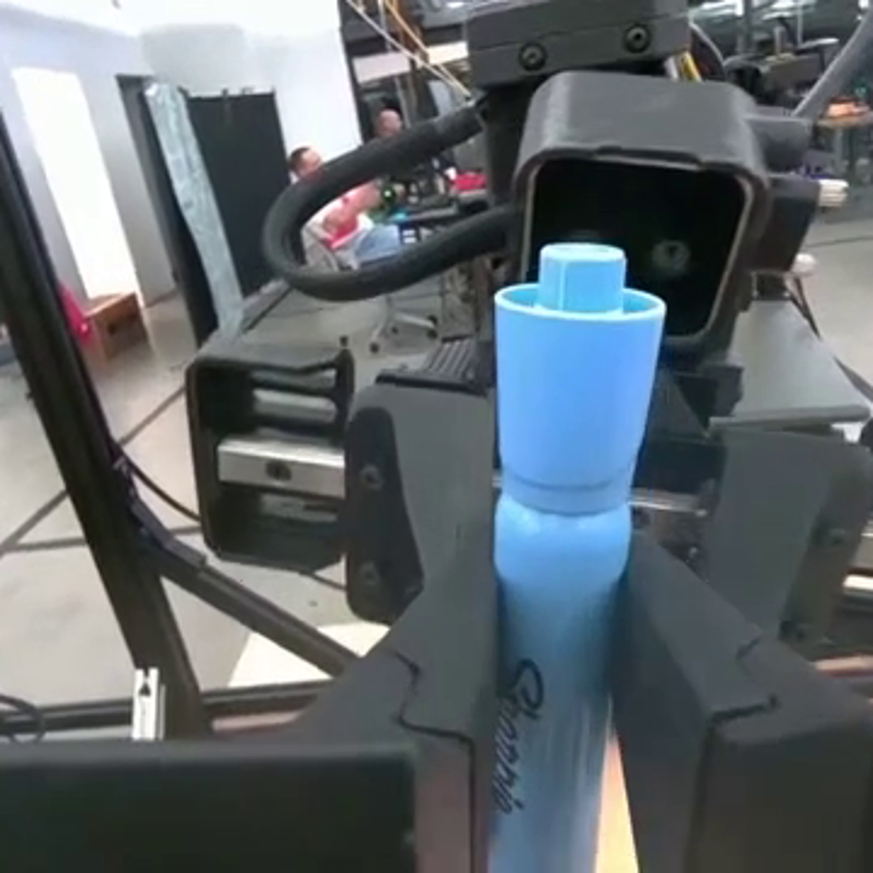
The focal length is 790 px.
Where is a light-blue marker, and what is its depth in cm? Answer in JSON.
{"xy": [551, 609], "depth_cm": 9.2}
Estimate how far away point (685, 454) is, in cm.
16.5
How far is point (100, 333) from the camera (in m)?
5.167
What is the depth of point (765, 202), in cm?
15.0
